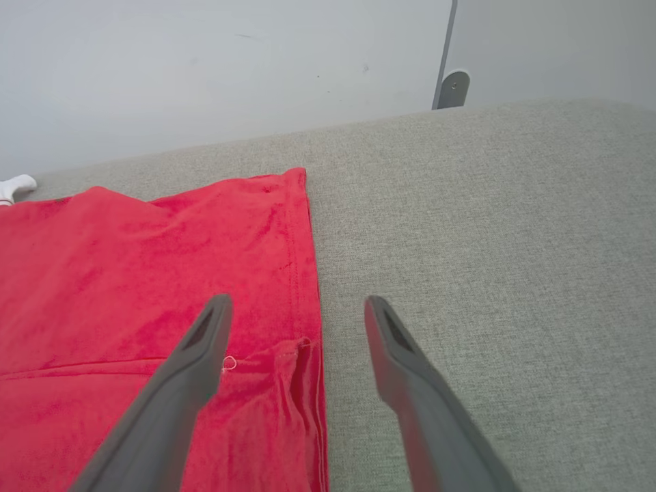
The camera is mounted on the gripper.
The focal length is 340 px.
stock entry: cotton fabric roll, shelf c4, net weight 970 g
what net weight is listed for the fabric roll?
970 g
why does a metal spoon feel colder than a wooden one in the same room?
metal conducts heat away from your hand faster than wood does.
Based on this photo, what's the distance between the surface at (x=643, y=410) and the pale wall @ (x=129, y=67)?
57.6 centimetres
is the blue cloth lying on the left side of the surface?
it's on the left, but it's red
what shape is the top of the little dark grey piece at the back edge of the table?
its top is rounded, like an arch.
Give me the depth of the garment @ (x=96, y=273).
22.4 centimetres
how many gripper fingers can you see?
two
